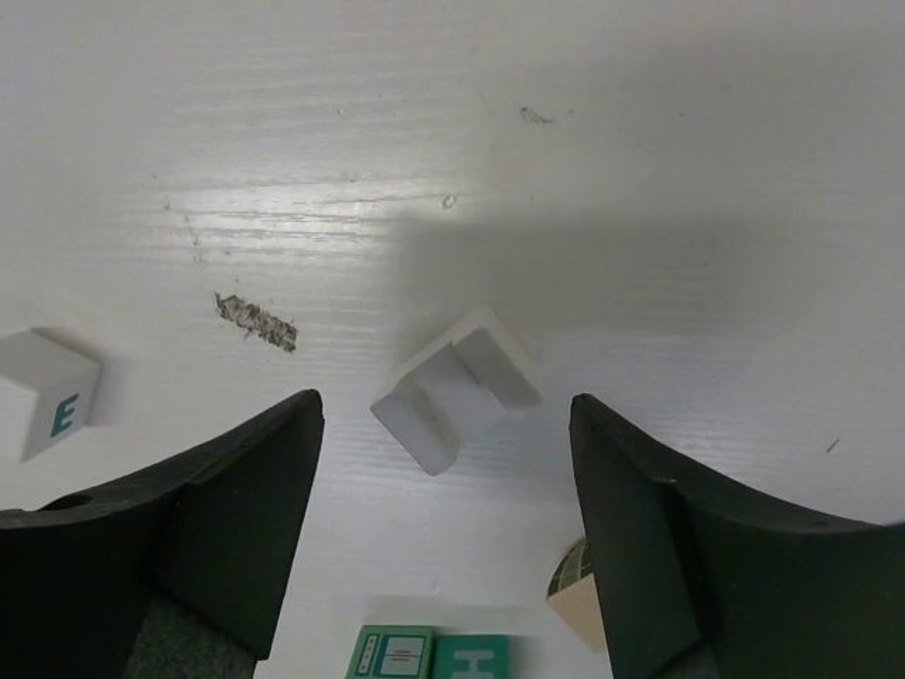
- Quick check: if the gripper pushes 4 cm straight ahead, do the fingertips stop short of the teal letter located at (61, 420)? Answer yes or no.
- No
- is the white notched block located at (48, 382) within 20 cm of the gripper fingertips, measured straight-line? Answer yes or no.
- Yes
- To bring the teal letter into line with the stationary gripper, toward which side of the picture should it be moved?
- Right
